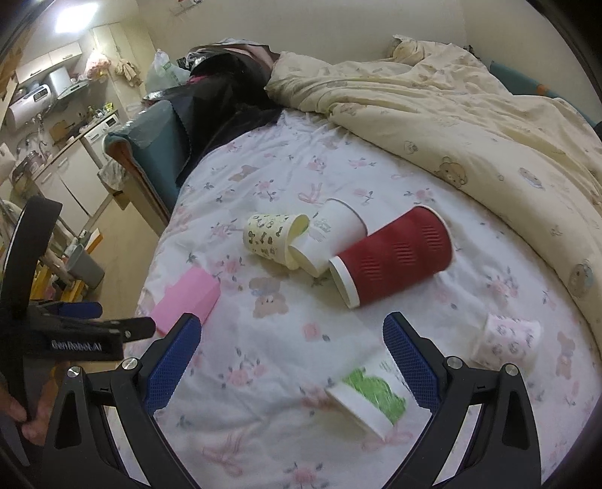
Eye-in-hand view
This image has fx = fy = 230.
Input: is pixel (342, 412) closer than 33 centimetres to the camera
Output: Yes
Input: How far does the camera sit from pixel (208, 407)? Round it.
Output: ~20 centimetres
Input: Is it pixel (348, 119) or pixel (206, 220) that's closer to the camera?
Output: Pixel (206, 220)
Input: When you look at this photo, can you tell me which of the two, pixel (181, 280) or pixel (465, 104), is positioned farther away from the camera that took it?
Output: Pixel (465, 104)
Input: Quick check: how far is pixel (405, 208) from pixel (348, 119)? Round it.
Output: ~29 centimetres
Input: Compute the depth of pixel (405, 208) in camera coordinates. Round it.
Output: ~33 centimetres
